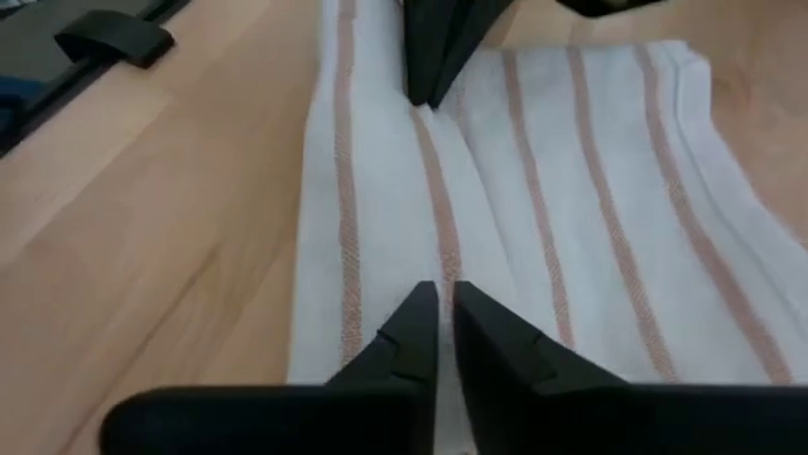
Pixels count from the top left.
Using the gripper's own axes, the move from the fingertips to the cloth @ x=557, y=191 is five centimetres right, one centimetre up and seven centimetres forward.
